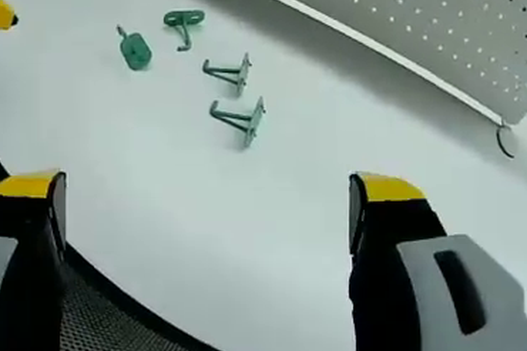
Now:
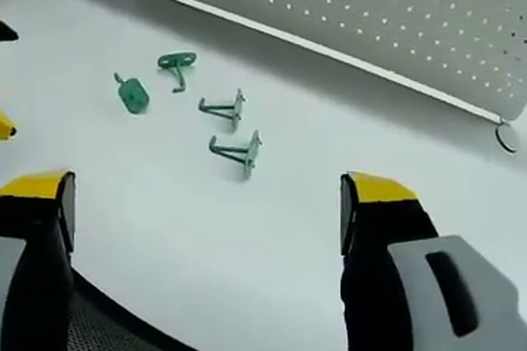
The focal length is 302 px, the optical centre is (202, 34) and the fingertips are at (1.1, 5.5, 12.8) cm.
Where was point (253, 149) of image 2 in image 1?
[256, 117]
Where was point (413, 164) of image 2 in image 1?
[415, 155]
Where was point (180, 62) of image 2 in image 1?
[187, 19]
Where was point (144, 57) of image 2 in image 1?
[150, 12]
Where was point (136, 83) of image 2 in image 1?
[138, 38]
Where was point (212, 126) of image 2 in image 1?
[215, 89]
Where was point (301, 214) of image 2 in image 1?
[301, 191]
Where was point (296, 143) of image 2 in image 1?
[301, 115]
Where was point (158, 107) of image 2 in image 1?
[161, 65]
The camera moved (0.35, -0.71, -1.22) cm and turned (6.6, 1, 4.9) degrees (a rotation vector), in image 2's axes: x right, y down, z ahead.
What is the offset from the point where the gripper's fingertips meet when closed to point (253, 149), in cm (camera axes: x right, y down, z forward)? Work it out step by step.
Match in image 1: (256, 117)
Lens distortion: small
Without the rotation = (256, 117) rotated by (-6.6, -1, -4.9) degrees = (261, 150)
Disparity in x = 261 - 253 = 8 px, too small to triangulate
Depth ≈ 23.8 cm
Right of the camera ≈ 4.2 cm
Down from the camera ≈ 9.7 cm
From the fingertips = (right, down, depth) - fingertips = (4.2, 9.7, 23.8) - (1.1, 5.5, 12.8) = (3.1, 4.2, 11.0) cm
Is that point where the fingertips would close? no
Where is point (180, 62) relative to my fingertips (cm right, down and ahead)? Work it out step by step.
Match in image 1: (187, 19)
Lens distortion: small
Without the rotation = (187, 19) rotated by (-6.6, -1, -4.9) degrees = (182, 55)
Disparity in y = 55 - 62 = -7 px, too small to triangulate
Depth ≈ 34.2 cm
Right of the camera = (x - centre x) · depth / focal length = (180 - 202) · 34.2 / 302 = -2.5 cm
Down from the camera = (y - centre y) · depth / focal length = (62 - 34) · 34.2 / 302 = 3.2 cm
From the fingertips = (right, down, depth) - fingertips = (-2.5, 3.2, 34.2) - (1.1, 5.5, 12.8) = (-3.6, -2.3, 21.4) cm
Is that point where the fingertips would close? no
